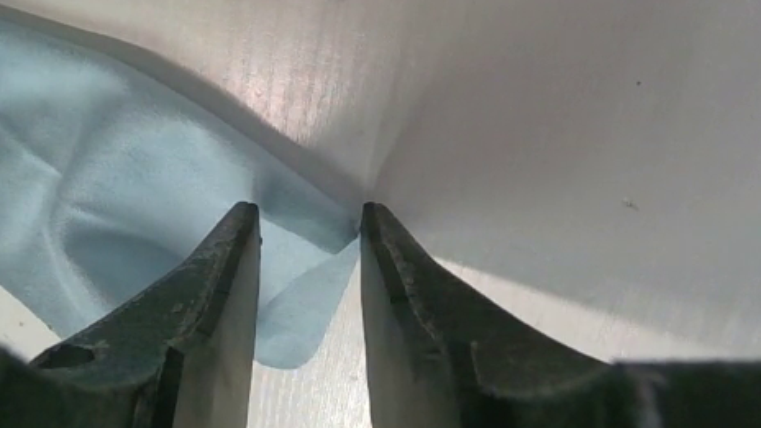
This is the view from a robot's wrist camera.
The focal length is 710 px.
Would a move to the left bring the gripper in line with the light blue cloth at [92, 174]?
yes
